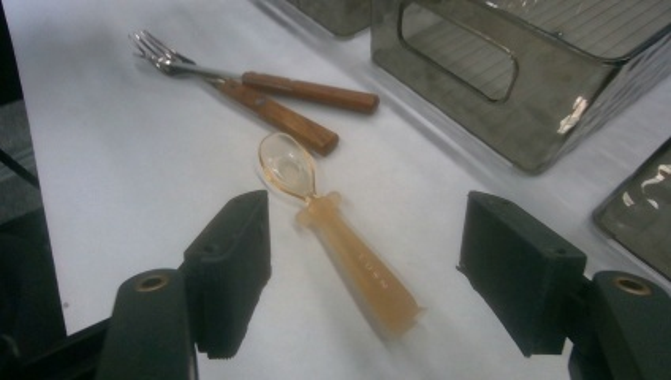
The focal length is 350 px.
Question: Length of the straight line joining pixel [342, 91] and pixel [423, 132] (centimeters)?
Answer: 6.0

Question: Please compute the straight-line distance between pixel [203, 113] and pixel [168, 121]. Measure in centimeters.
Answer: 2.5

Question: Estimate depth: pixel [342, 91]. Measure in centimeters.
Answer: 23.2

